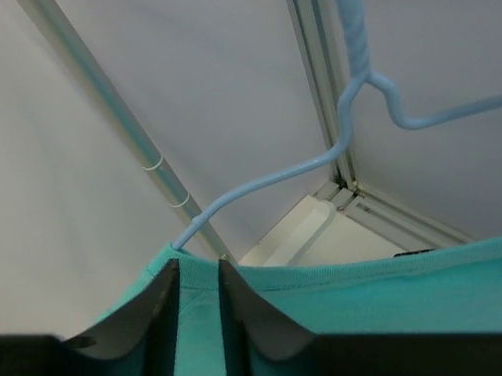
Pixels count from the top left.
1. How far forward along the gripper's axis does the teal t-shirt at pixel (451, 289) sit relative to the gripper's fingertips (centimetres)?
0.6
2. In which lateral direction, left or right, does the teal t-shirt sit relative to the gripper?
right
